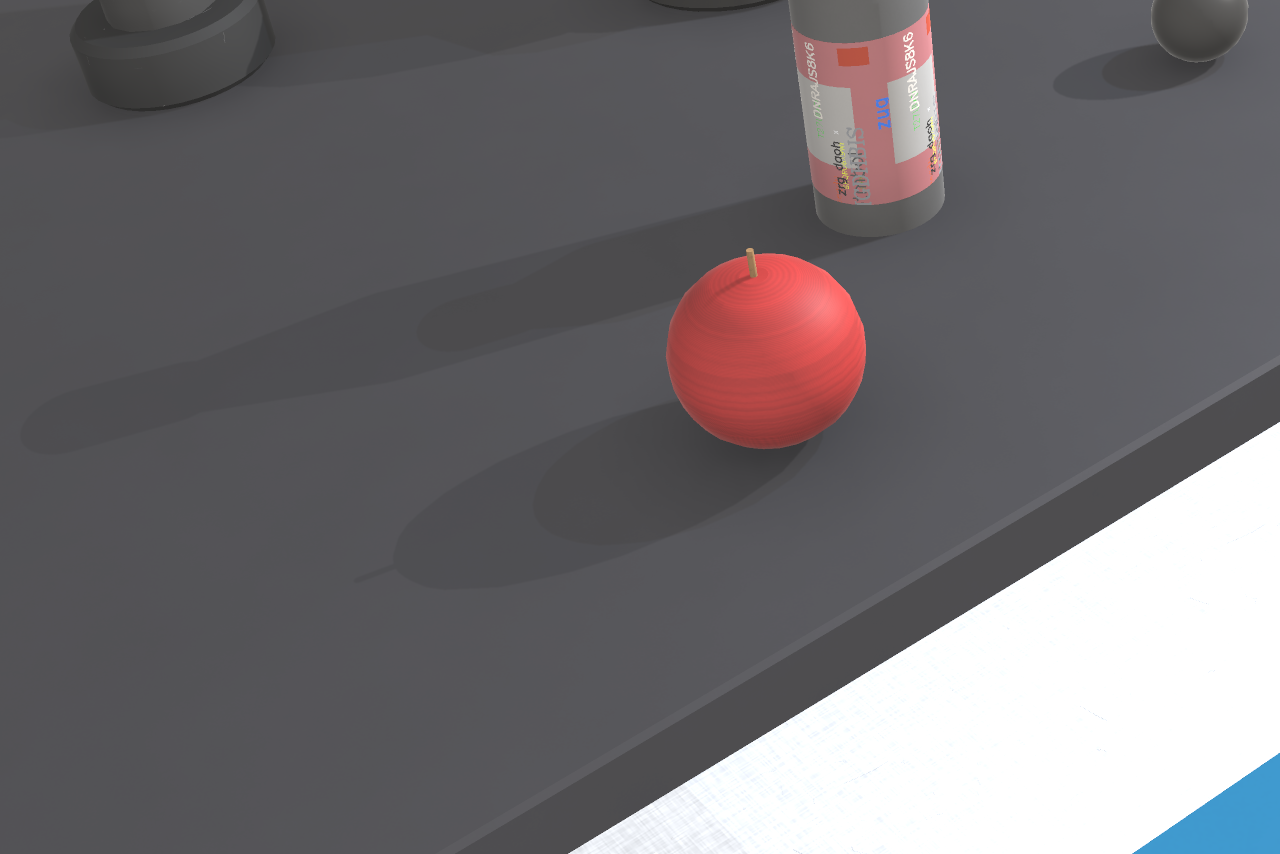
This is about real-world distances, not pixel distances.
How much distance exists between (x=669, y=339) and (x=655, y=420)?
0.048m

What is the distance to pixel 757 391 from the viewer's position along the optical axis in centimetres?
64.4

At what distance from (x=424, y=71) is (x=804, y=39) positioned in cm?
27.7

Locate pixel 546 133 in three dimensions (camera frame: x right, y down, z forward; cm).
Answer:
(-4.2, -13.2, 88.6)

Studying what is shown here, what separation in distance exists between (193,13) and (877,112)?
39.1 centimetres

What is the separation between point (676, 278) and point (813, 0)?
123mm

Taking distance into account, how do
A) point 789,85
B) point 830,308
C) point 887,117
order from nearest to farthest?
point 830,308 → point 887,117 → point 789,85

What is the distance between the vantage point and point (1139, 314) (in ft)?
2.320

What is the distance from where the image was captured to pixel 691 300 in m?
0.660

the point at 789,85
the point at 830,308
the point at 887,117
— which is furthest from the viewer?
the point at 789,85

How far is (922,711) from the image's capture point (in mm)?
1481

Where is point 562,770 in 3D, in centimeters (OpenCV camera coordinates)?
(-2.3, 10.1, 58.1)

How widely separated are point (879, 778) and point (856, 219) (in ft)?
2.462

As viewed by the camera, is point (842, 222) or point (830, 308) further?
point (842, 222)

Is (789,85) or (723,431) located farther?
(789,85)

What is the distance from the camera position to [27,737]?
24.83 inches

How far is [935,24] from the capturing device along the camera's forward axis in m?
0.905

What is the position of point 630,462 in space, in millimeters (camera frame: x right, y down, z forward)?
(-3, 12, 690)

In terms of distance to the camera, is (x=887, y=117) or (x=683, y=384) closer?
(x=683, y=384)

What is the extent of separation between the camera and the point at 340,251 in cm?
83.5

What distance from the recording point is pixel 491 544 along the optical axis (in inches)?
26.27

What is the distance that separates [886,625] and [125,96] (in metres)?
0.526

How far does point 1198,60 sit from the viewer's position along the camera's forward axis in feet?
2.720
